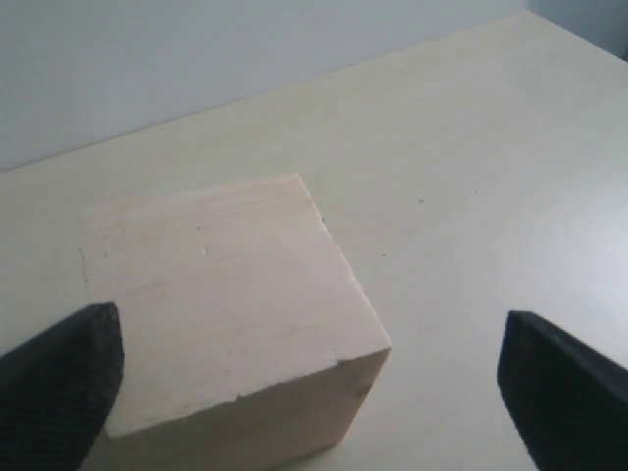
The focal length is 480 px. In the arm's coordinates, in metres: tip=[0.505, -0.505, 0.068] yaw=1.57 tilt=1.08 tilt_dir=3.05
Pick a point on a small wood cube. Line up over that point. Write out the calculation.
Small wood cube: pixel (256, 340)
Where the gripper would land: (308, 365)
Gap right in the image ≈ -0.015 m
Gap up in the image ≈ 0.006 m
Image right, in the arm's axes = (cos(yaw), sin(yaw)) = (cos(1.57), sin(1.57)) = (0.001, 1.000)
Image up, in the arm's axes = (-sin(yaw), cos(yaw)) = (-1.000, 0.001)
Move = gap right × image right + gap up × image up = -0.015 × (0.001, 1.000) + 0.006 × (-1.000, 0.001) = (-0.006, -0.015) m
New position = tip + move = (0.505, -0.505) + (-0.006, -0.015) = (0.499, -0.520) m
Length of the move = √((-0.006)² + (-0.015)²) = 0.016 m
Lined up before the move (within 0.02 m)? 0.016 < 0.02, so yes
